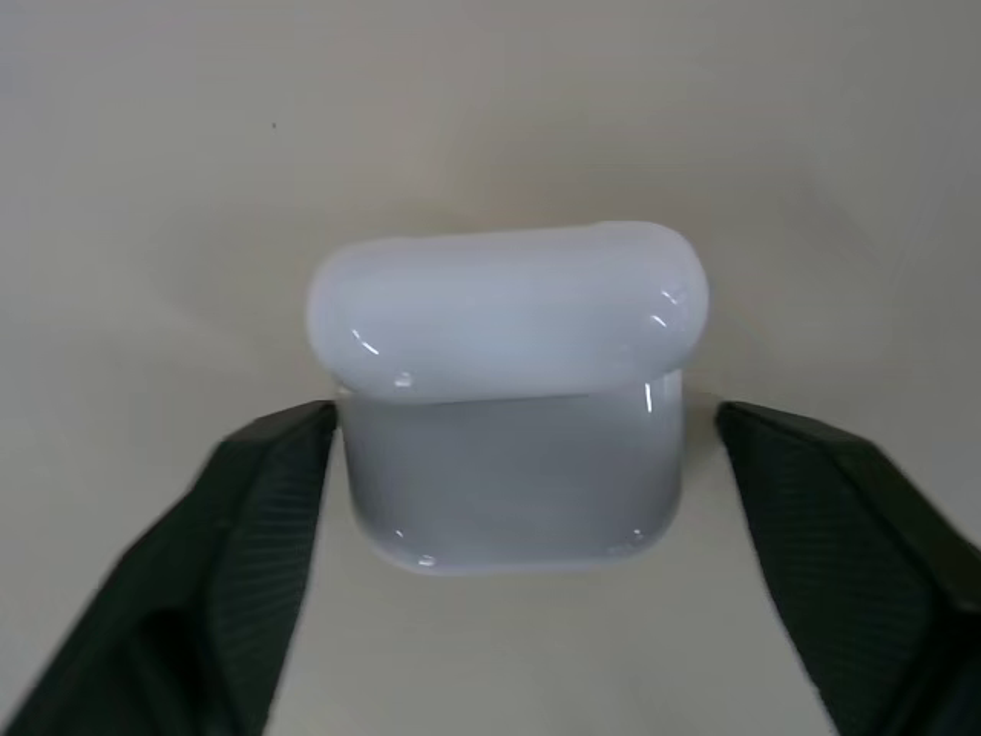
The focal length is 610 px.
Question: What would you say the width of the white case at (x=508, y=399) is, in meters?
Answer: 0.050 m

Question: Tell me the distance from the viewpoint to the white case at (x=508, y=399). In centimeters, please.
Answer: 8.1 cm

